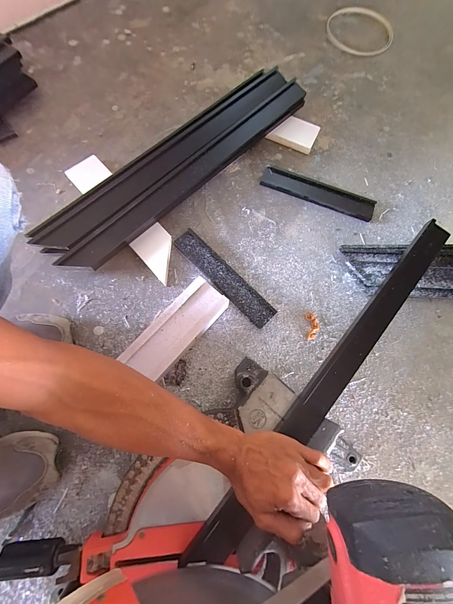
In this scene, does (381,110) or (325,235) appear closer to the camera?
(325,235)

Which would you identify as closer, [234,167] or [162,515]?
[162,515]

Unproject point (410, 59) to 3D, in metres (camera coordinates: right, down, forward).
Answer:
(0.497, -0.654, 0.696)

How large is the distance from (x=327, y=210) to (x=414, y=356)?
1.141 feet

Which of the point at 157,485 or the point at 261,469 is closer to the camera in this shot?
the point at 261,469

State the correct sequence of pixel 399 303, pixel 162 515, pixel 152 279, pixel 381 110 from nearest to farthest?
pixel 162 515, pixel 399 303, pixel 152 279, pixel 381 110

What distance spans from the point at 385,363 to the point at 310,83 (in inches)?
27.05

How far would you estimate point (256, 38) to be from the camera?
65.7cm

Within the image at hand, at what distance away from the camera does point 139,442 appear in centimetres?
27.8

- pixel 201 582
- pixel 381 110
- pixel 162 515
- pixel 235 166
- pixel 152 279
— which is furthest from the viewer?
pixel 381 110

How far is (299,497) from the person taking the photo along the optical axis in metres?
0.288

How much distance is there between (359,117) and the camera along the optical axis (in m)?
0.642

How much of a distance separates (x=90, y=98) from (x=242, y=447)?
83.7 cm

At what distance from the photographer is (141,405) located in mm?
274

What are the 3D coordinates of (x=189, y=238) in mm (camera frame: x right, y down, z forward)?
(-76, -128, 524)

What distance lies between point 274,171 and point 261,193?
0.194ft

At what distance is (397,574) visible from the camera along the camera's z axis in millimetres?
181

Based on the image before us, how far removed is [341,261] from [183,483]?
1.617ft

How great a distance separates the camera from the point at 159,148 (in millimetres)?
524

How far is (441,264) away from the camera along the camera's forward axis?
19.13 inches

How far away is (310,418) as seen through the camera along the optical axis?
384mm

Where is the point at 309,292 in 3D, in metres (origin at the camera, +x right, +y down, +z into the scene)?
(0.168, -0.020, 0.525)

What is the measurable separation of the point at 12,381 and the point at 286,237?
0.500 metres
